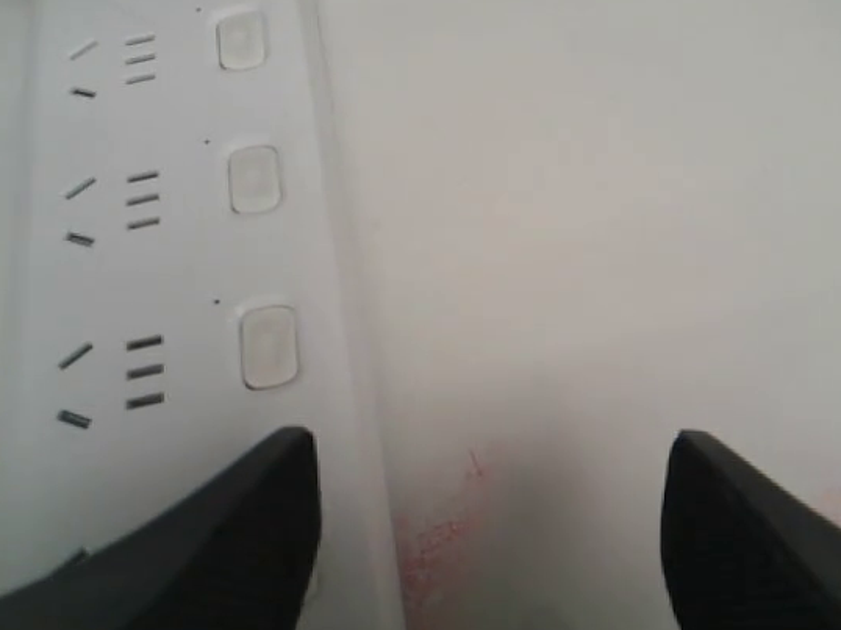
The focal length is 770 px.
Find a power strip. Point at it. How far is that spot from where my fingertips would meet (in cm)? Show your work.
Where the fingertips would meet: at (491, 525), depth ≈ 12.0 cm
Power strip: at (186, 302), depth ≈ 16.3 cm
Ahead = object depth - fingertip depth = 16.3 - 12.0 = 4.3 cm
Right of the fingertips ≈ -6.4 cm
Down from the fingertips ≈ -3.5 cm
Total distance = √(ahead² + right² + down²) = √(4.3² + (-6.4)² + (-3.5)²) = 8.5 cm
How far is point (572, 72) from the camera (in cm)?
21.6
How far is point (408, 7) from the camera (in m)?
0.23
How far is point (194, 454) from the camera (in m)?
0.15
